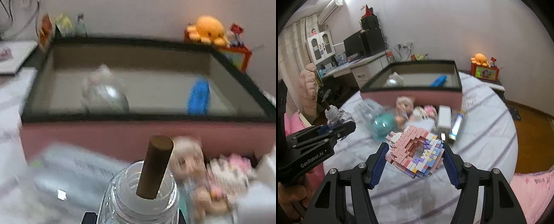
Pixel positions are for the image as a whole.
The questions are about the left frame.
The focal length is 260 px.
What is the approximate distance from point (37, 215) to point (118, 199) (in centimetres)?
13.7

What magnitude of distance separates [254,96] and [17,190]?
0.304 m

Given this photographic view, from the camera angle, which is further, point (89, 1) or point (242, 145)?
point (89, 1)

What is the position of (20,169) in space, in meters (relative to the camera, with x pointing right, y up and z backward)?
(-0.114, -0.053, -0.231)

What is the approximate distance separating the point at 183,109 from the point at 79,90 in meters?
0.148

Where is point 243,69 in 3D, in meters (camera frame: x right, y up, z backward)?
(0.560, 0.241, -1.308)

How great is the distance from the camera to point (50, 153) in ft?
0.702

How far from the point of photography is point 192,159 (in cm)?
23.0

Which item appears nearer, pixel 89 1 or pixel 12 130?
pixel 12 130

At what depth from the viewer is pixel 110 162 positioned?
211mm

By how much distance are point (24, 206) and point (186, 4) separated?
1350mm

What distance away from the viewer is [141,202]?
0.284 feet

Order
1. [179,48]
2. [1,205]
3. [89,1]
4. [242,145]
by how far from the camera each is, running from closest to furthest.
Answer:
[1,205] → [242,145] → [179,48] → [89,1]

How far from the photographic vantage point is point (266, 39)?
4.705ft

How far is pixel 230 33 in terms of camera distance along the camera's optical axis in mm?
1382

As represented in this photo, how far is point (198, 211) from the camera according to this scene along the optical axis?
0.205m

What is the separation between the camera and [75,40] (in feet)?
1.357
